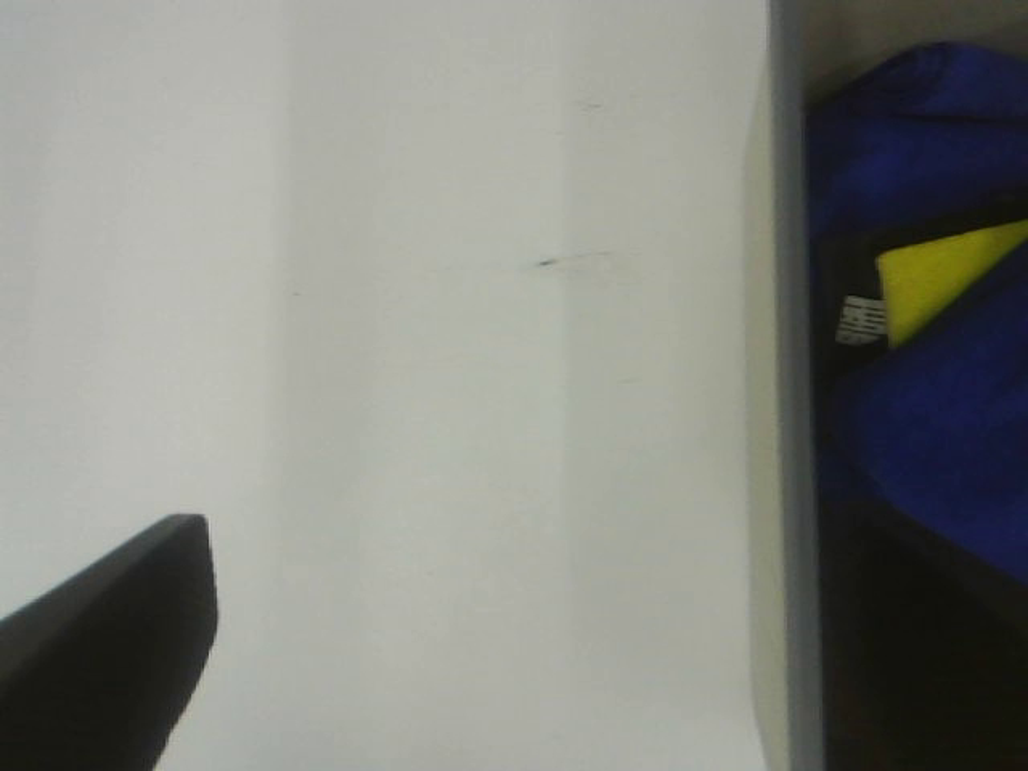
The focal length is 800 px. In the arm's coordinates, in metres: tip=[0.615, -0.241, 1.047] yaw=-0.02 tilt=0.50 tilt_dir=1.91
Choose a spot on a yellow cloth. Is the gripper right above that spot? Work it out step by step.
Yellow cloth: at (929, 273)
Where the gripper would land: (609, 475)
Offset right in the picture ≈ 0.134 m
Offset up in the picture ≈ 0.088 m
Picture right, in the arm's axes = (cos(yaw), sin(yaw)) = (cos(-0.02), sin(-0.02)) = (1.000, -0.020)
Picture up, in the arm's axes = (-sin(yaw), cos(yaw)) = (0.020, 1.000)
Move = offset right · picture right + offset up · picture up = 0.134 · (1.000, -0.020) + 0.088 · (0.020, 1.000) = (0.136, 0.085) m
Goal = tip + move = (0.615, -0.241) + (0.136, 0.085) = (0.751, -0.156) m
Length of the move = √(0.136² + 0.085²) = 0.160 m
Lined up (within 0.02 m)? 0.160 ≥ 0.02, so no
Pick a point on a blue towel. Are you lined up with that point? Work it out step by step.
Blue towel: at (934, 418)
Where the gripper would land: (609, 475)
Offset right in the picture ≈ 0.130 m
Offset up in the picture ≈ 0.028 m
Picture right, in the arm's axes = (cos(yaw), sin(yaw)) = (cos(-0.02), sin(-0.02)) = (1.000, -0.020)
Picture up, in the arm's axes = (-sin(yaw), cos(yaw)) = (0.020, 1.000)
Move = offset right · picture right + offset up · picture up = 0.130 · (1.000, -0.020) + 0.028 · (0.020, 1.000) = (0.131, 0.025) m
Goal = tip + move = (0.615, -0.241) + (0.131, 0.025) = (0.746, -0.216) m
Length of the move = √(0.131² + 0.025²) = 0.133 m
Lined up (within 0.02 m)? 0.133 ≥ 0.02, so no
